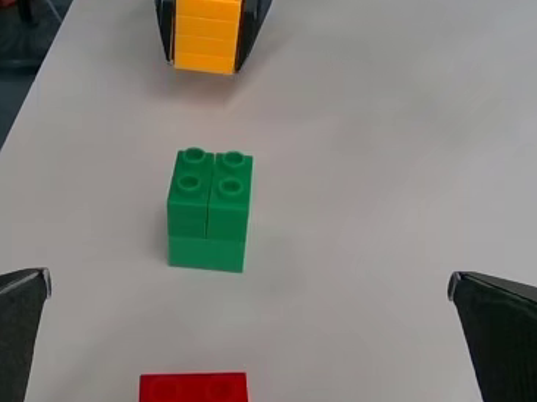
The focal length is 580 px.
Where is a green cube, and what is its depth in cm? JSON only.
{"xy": [231, 191], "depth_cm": 20.7}
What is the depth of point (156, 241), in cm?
24.3
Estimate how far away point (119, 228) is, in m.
0.248
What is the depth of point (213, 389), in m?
0.157
